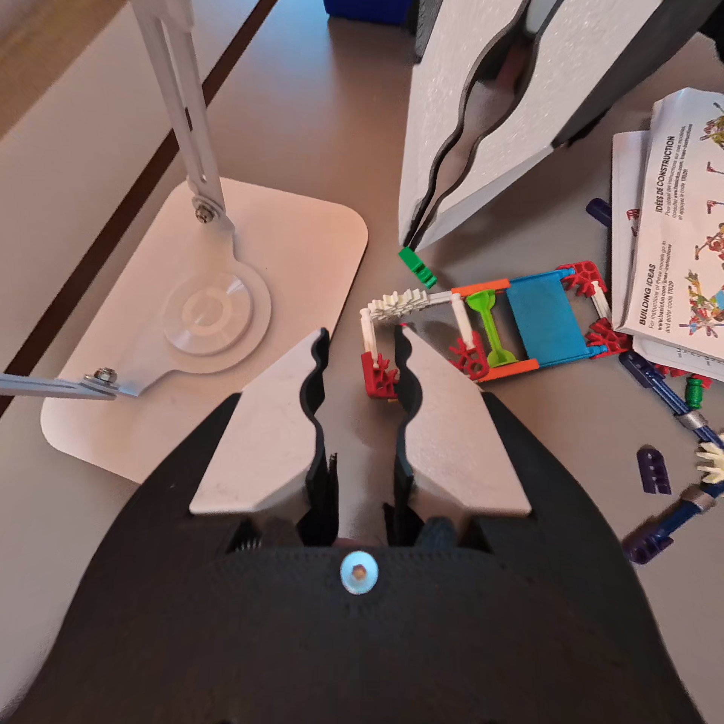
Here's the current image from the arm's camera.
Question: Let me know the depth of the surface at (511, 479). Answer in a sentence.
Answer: The distance from the camera to the surface at (511, 479) comes out to 6.8 cm.

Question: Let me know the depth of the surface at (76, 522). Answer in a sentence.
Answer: The distance from the camera to the surface at (76, 522) comes out to 18.3 cm.

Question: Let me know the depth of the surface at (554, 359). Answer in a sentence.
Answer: The distance from the camera to the surface at (554, 359) comes out to 18.5 cm.

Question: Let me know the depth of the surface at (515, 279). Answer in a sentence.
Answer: The distance from the camera to the surface at (515, 279) comes out to 19.5 cm.

